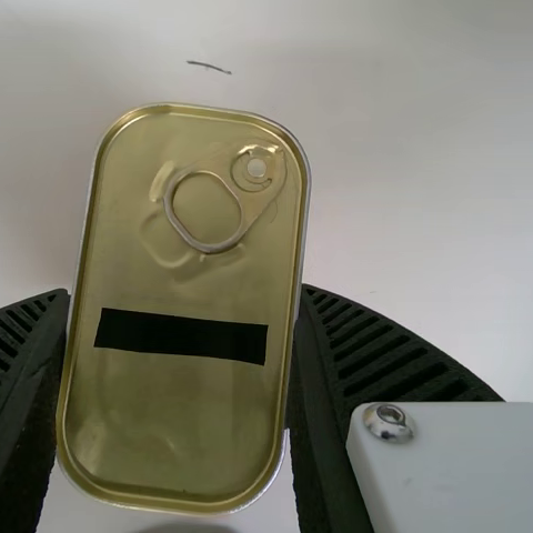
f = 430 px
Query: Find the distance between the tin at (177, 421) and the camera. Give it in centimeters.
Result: I'd say 11.0 centimeters.
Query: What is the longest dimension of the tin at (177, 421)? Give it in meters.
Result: I'd put the tin at (177, 421) at 0.105 meters.
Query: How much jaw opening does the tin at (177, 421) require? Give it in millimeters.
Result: roughly 58 millimeters
